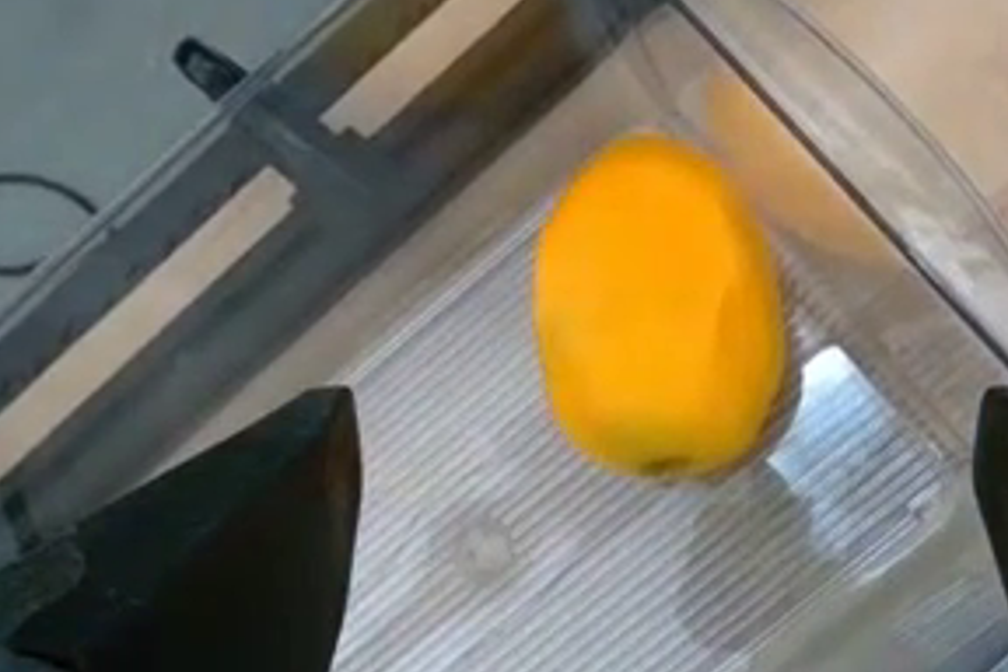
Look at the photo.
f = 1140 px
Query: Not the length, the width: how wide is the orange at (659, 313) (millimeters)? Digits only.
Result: 51
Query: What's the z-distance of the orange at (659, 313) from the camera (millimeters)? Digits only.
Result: 228
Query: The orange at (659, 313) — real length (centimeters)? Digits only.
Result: 7.2
